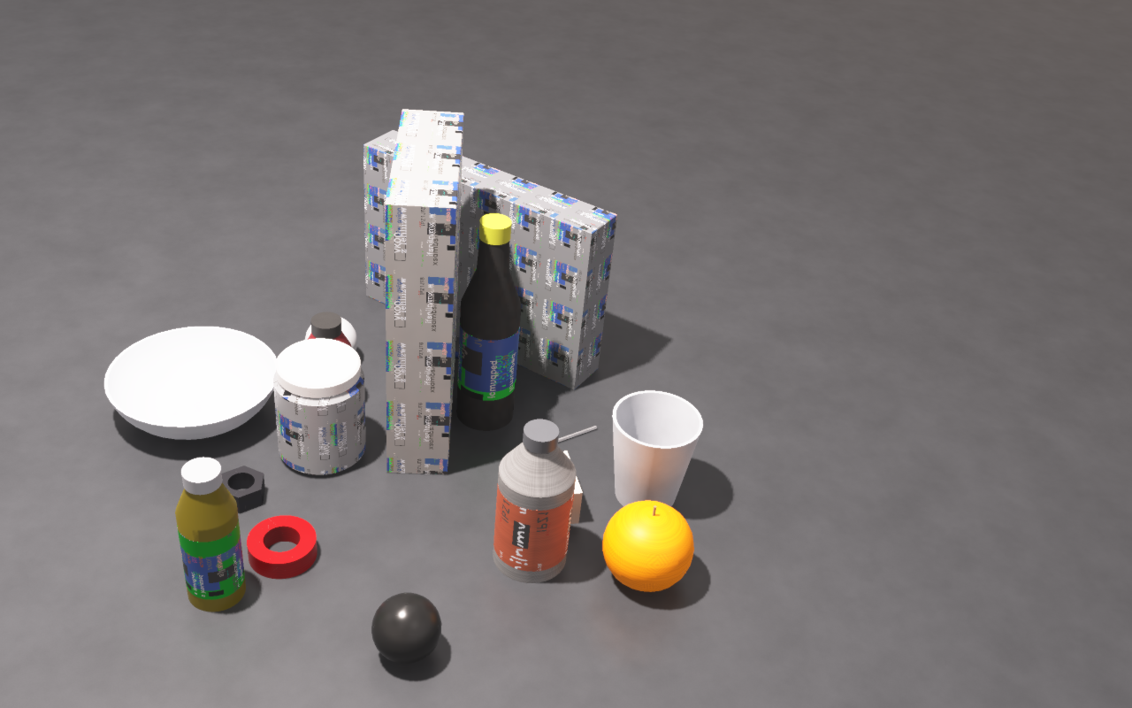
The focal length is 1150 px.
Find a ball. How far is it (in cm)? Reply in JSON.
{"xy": [406, 627], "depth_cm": 91.4}
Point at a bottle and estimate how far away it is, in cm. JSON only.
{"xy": [534, 506], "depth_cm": 97.6}
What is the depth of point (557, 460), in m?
0.978
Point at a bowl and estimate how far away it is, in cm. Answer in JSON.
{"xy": [191, 381], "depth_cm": 121.3}
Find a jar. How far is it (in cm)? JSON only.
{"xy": [319, 406], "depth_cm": 106.5}
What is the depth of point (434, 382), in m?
1.070
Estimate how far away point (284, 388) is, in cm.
106.9
